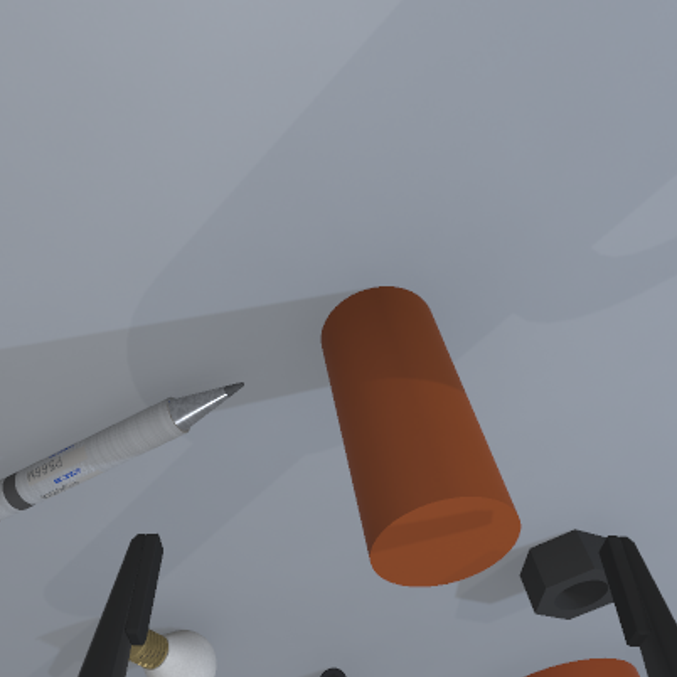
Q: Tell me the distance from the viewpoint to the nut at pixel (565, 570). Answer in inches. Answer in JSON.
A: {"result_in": 9}
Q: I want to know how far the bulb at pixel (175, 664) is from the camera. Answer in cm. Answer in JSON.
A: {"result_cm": 23}
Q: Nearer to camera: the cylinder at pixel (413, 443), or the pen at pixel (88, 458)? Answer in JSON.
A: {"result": "cylinder"}
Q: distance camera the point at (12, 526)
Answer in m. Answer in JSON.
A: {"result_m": 0.20}
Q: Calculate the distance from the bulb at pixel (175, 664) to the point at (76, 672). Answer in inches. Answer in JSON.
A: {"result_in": 2}
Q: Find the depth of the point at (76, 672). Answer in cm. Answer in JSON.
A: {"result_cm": 26}
